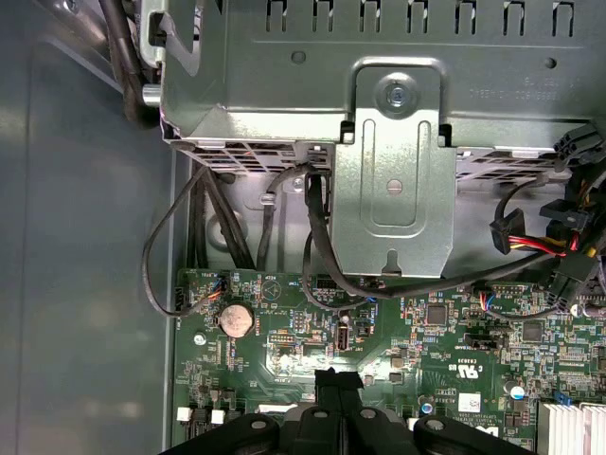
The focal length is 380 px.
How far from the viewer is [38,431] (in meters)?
0.124

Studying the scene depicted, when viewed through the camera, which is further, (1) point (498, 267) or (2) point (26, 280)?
(1) point (498, 267)

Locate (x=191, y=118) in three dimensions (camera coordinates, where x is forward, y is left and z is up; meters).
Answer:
(0.113, 0.034, 0.034)

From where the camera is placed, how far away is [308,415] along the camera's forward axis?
0.105 meters

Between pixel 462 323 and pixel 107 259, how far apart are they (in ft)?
0.653

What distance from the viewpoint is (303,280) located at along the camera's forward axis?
0.753 feet

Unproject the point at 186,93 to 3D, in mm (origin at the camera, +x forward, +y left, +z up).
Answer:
(108, 34, 40)

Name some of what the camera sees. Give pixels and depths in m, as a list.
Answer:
- green circuit board (283, 353): 0.232 m
- round silver coin battery (234, 320): 0.228 m

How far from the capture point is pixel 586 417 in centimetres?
21.7

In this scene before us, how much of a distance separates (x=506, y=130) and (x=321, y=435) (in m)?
0.132

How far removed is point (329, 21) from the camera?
14.9 centimetres

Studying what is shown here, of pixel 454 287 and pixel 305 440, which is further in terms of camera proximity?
pixel 454 287

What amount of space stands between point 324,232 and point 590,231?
10.5cm

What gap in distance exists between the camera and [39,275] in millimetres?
122

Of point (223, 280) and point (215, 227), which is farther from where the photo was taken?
point (215, 227)

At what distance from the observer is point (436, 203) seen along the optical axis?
14.7 cm

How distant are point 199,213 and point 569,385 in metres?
0.254

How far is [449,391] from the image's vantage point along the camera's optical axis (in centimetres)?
22.8
